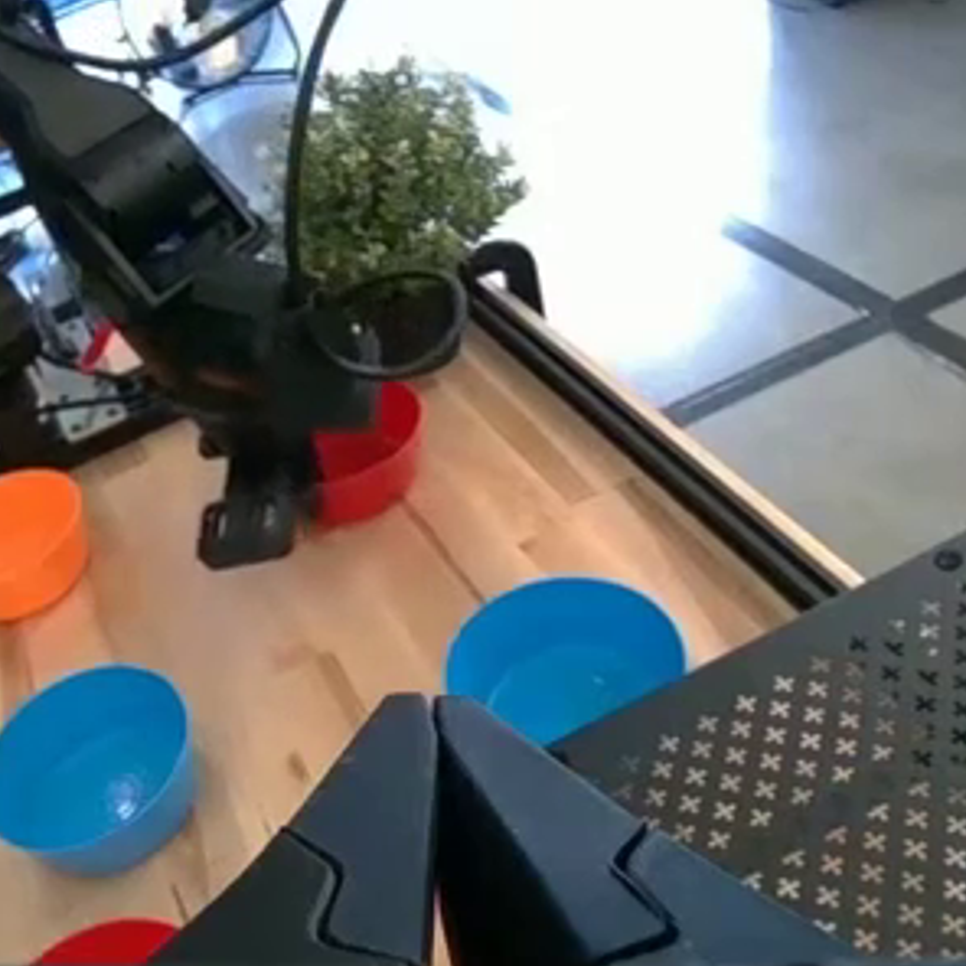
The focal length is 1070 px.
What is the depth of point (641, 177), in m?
2.677
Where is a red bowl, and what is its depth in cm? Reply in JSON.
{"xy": [367, 458], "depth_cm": 71.8}
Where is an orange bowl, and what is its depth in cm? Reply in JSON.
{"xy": [4, 543], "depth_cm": 75.2}
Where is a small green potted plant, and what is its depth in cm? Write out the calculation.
Position in the image: (409, 187)
Edge pixels: (304, 150), (470, 247)
Span in the image = √((470 - 304)² + (247 - 150)²) = 192 px
Physical span ≈ 12.3 cm
Depth = focal length · physical span / span in the image = 1070 · 12.3 / 192 = 68.5 cm
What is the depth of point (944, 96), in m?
2.588
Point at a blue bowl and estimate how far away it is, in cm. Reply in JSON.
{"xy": [89, 771], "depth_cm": 60.0}
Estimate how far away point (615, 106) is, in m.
3.029
